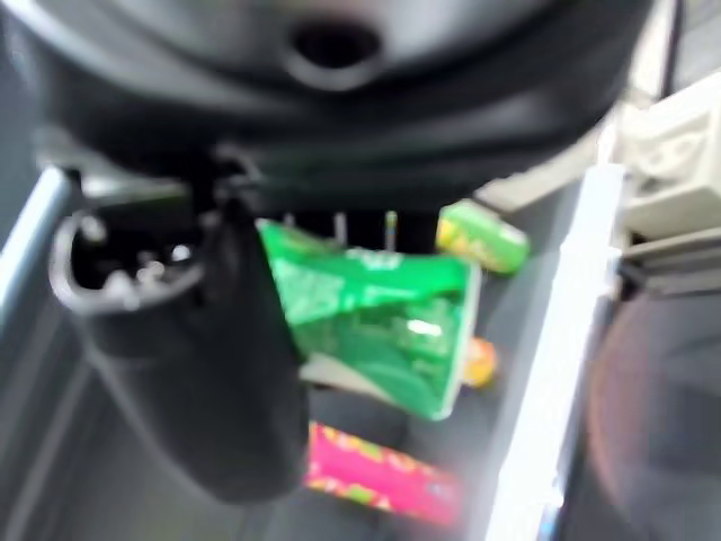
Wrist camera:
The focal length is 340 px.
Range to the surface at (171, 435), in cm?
6.7 cm, roughly.

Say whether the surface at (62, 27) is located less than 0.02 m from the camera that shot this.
no

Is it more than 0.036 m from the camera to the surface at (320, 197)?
yes

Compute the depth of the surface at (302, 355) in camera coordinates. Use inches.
It's about 3.3 in away.

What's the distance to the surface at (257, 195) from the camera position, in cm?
The surface at (257, 195) sits about 6.5 cm away.

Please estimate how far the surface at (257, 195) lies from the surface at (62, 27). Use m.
Somewhere around 0.033 m.

